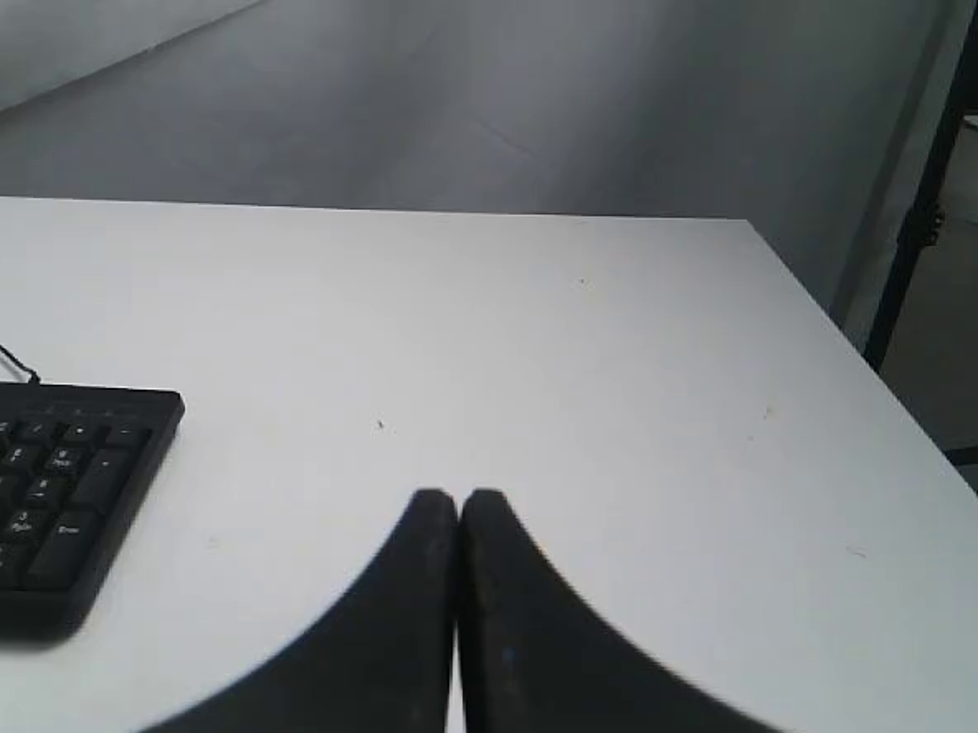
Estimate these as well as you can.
- fingertips to the keyboard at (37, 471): 0.29 m
